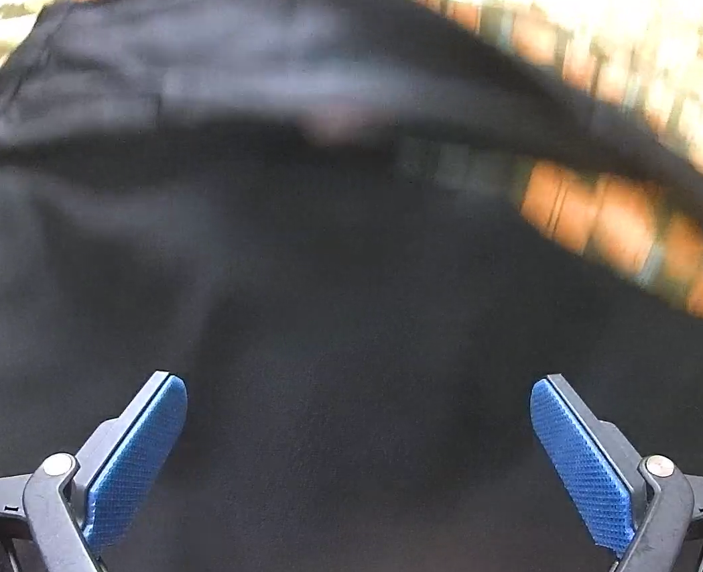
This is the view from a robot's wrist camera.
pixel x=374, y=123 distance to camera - 16.8 centimeters.
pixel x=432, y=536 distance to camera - 11.6 centimeters.
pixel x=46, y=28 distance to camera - 20.1 centimeters.
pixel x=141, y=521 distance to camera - 10.3 centimeters.
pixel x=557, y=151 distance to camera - 19.6 centimeters.
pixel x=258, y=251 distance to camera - 14.6 centimeters.
